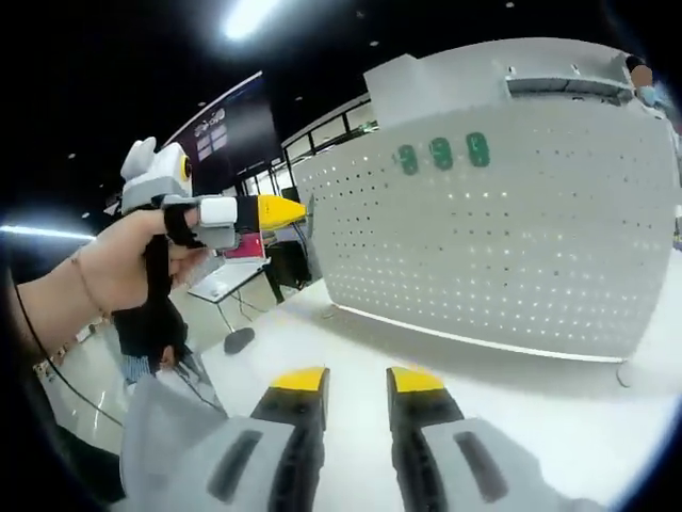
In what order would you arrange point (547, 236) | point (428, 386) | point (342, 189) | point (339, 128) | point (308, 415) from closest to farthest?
point (308, 415)
point (428, 386)
point (547, 236)
point (342, 189)
point (339, 128)

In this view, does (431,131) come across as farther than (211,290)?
No

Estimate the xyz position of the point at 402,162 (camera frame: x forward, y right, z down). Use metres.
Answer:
(0.305, 0.070, -0.146)

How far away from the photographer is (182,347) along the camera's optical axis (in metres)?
0.858

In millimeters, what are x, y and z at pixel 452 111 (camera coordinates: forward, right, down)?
(220, 124, -192)

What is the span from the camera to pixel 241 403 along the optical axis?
0.327 metres

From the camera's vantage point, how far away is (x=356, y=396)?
0.316 m

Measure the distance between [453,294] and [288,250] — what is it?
259.1 centimetres

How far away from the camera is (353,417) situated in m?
0.277

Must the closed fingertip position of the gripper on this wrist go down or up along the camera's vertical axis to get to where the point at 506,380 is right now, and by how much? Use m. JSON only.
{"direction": "down", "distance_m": 0.124}

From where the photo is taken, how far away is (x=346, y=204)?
1.366 feet

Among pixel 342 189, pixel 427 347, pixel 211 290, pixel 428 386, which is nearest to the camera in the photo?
pixel 428 386

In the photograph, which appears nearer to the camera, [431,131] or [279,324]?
[431,131]

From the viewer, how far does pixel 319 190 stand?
451mm

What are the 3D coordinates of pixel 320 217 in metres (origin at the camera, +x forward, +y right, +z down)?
(0.485, -0.076, -0.099)

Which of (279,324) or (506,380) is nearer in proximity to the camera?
(506,380)

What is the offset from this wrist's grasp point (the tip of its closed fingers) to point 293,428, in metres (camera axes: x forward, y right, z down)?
(-0.076, -0.029, -0.007)

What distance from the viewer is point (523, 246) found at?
234mm

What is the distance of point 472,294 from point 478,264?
56mm

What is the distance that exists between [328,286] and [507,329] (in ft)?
1.415

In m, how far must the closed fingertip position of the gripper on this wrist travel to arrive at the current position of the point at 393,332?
0.337

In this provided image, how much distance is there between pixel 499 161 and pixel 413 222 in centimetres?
16.2

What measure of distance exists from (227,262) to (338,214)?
0.758 meters

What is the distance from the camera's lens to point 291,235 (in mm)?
2864

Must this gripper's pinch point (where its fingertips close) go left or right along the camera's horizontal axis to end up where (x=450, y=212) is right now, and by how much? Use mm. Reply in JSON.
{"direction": "right", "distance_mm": 122}

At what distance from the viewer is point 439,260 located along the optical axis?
1.101 feet

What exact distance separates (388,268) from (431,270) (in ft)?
0.286
